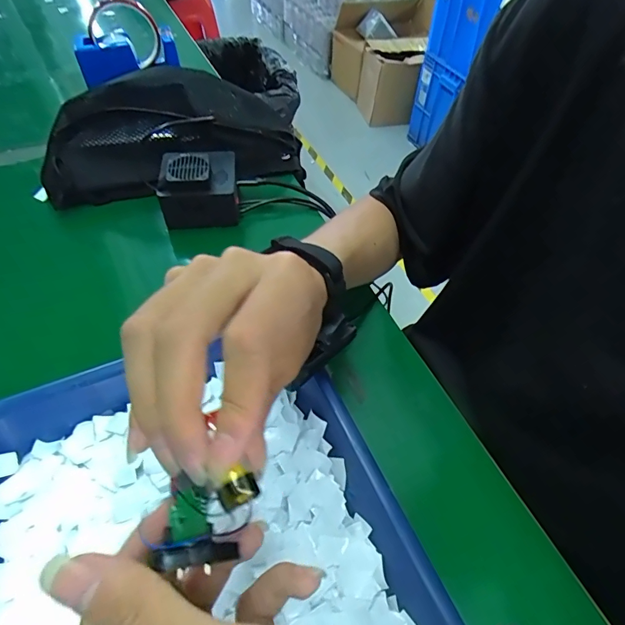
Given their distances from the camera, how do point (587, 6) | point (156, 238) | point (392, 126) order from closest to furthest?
1. point (587, 6)
2. point (156, 238)
3. point (392, 126)

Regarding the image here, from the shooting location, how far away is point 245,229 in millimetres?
477

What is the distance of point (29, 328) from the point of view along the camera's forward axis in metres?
0.535

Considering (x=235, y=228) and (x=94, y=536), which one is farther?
(x=235, y=228)

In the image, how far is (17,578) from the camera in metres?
0.247

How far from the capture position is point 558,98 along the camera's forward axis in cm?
22.5

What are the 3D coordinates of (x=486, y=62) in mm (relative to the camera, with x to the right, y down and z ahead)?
(107, -155, 261)

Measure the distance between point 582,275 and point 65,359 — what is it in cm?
59.8

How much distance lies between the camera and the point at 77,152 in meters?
0.451

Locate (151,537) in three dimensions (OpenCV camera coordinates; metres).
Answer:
(-0.060, 0.084, 0.157)

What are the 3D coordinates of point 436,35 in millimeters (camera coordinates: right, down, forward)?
(494, -1100, 1679)

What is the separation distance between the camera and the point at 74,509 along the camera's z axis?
0.879ft

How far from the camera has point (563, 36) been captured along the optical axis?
0.709ft

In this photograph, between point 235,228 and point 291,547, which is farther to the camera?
point 235,228

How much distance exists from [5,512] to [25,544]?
0.092 feet

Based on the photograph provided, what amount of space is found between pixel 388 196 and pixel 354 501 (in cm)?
25.8

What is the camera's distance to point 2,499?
27.4 cm

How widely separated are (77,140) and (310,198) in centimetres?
25.4

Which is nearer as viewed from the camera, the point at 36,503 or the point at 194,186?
the point at 36,503

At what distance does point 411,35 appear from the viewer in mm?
2229

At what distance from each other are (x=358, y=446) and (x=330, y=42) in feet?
8.482

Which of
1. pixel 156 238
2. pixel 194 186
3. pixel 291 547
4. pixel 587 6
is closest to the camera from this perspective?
pixel 587 6

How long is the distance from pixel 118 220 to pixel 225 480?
0.433 meters
